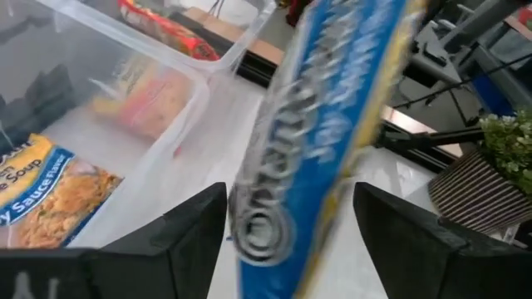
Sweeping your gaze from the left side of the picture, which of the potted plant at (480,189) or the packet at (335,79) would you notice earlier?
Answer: The packet
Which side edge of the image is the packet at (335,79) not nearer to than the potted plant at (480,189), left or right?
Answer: Right
